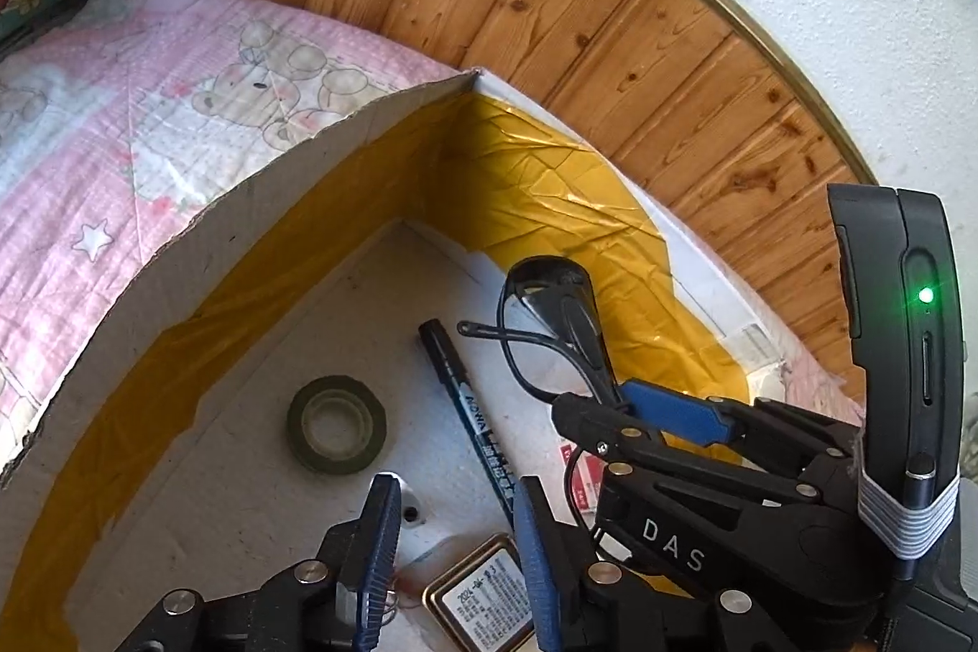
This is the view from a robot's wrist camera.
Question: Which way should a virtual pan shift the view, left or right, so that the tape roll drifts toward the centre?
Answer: Left

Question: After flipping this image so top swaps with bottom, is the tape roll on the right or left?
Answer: Left

